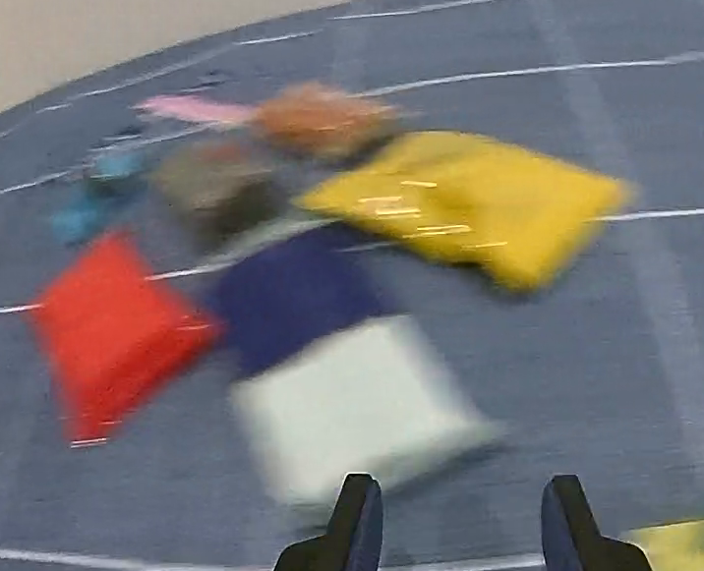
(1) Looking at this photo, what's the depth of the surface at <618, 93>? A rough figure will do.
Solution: 11 inches.
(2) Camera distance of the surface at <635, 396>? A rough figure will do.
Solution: 6 inches.
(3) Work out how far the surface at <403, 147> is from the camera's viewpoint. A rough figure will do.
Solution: 10 inches.
